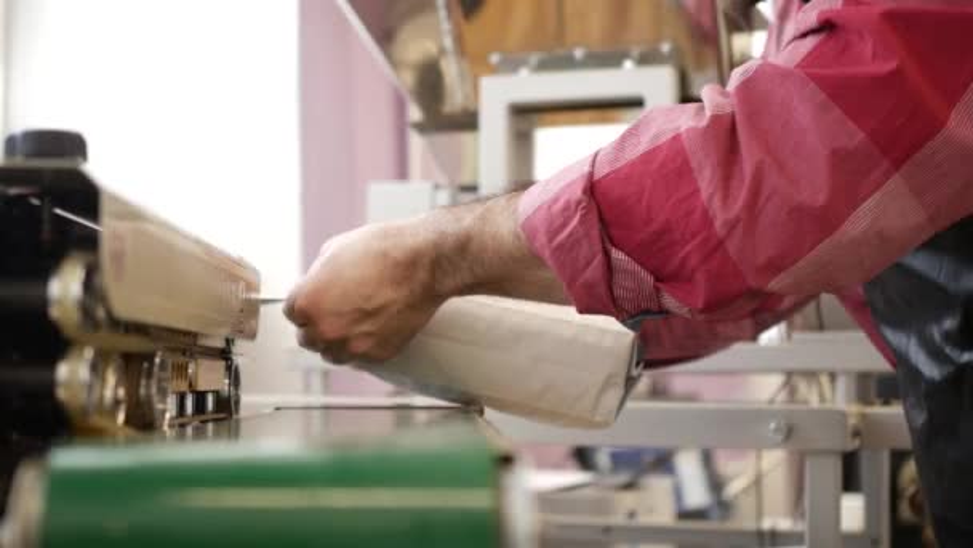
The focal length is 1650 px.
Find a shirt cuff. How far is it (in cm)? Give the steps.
Pixel: (570, 236)
Edges: (551, 178), (596, 313)
Span in pixels = √((596 − 551)² + (313 − 178)²) = 142 px
True span ≈ 9.2 cm
Distance = focal length × true span ÷ span in pixels = 1650 × 9.2 ÷ 142 = 106.9 cm
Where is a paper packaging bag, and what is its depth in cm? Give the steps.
Pixel: (520, 361)
Edges: (360, 367), (639, 370)
Span in pixels = √((639 − 360)² + (370 − 367)²) = 279 px
True span ≈ 20.2 cm
Distance = focal length × true span ÷ span in pixels = 1650 × 20.2 ÷ 279 = 119.5 cm
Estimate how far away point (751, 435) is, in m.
1.352
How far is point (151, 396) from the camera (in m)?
0.857
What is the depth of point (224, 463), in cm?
69.5
